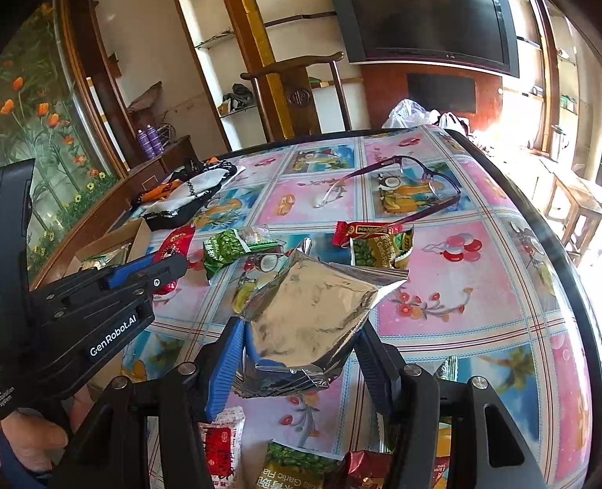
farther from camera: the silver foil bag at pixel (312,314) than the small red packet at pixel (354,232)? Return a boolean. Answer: False
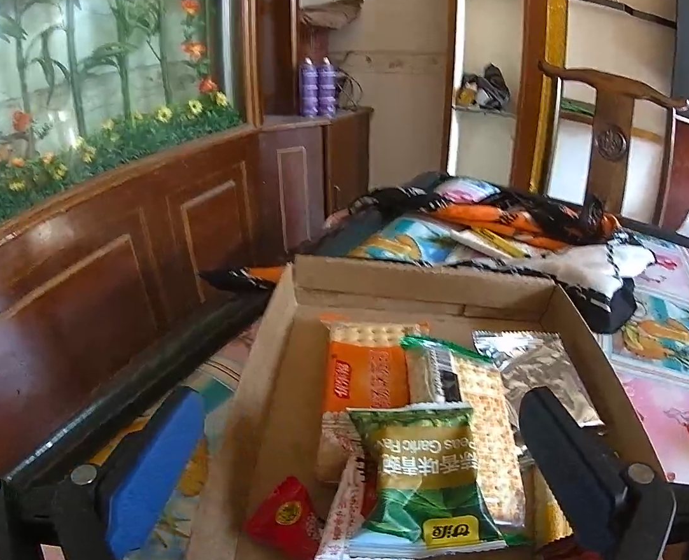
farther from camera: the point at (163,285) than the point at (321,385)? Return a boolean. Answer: True
